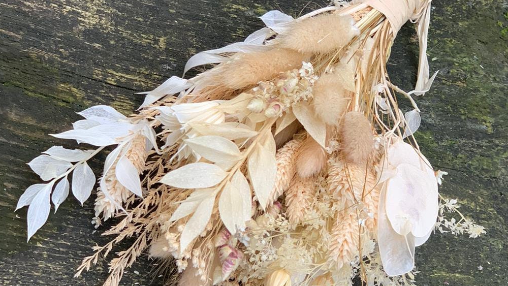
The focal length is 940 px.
### Depth to the white dried leaf near 393,245, please. (in m)
0.496 meters

